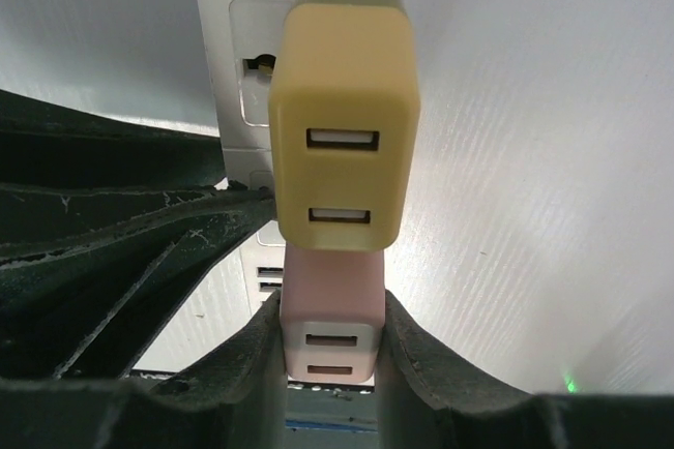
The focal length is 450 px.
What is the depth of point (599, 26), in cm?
13.1
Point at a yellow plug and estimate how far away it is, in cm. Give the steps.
Location: (344, 92)
Opposite edges: (269, 124), (415, 129)
Apparent size = sqrt((415 - 269)^2 + (129 - 124)^2) = 146 px
Actual size: about 2.5 cm
Depth = focal length * actual size / apparent size = 450 * 2.5 / 146 = 7.7 cm
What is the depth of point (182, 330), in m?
0.257
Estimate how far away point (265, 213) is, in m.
0.145
